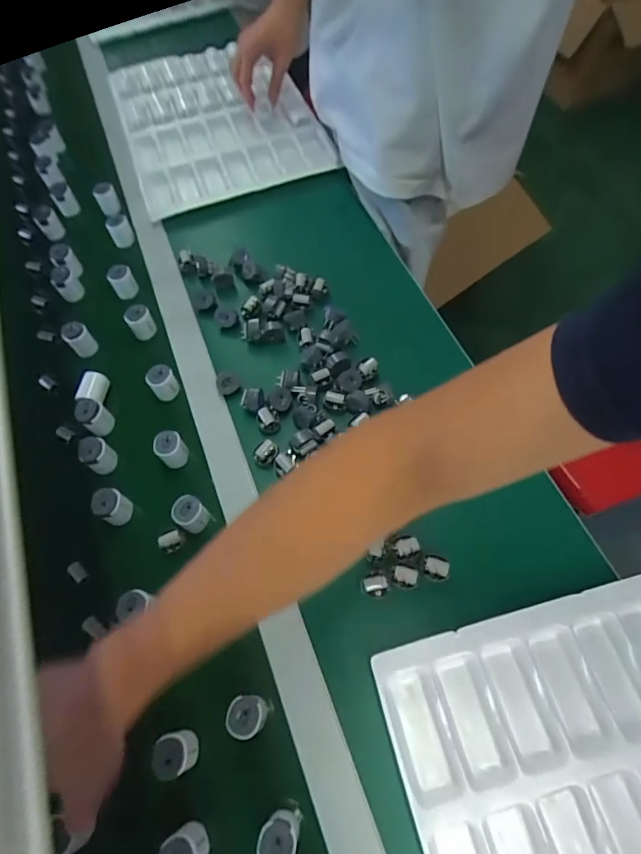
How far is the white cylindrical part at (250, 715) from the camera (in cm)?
42.0
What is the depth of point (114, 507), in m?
0.499
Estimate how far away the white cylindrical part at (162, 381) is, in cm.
58.6
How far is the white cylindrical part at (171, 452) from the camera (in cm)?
54.3
